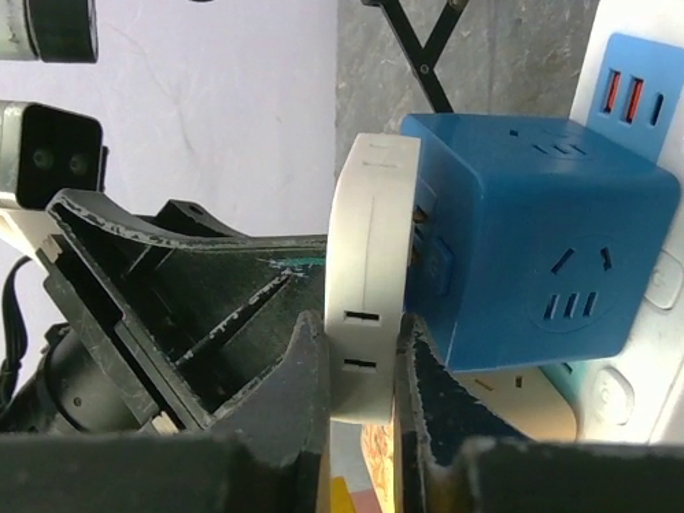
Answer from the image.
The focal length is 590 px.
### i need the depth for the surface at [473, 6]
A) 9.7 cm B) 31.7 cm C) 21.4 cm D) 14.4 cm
B) 31.7 cm

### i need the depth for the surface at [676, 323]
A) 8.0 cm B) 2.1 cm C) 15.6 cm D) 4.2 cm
C) 15.6 cm

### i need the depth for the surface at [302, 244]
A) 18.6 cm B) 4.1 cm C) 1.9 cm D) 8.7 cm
A) 18.6 cm

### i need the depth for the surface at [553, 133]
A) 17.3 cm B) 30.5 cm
A) 17.3 cm

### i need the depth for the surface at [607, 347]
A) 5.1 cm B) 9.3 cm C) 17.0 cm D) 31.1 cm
C) 17.0 cm

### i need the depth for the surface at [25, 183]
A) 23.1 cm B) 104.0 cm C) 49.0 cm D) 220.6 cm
A) 23.1 cm

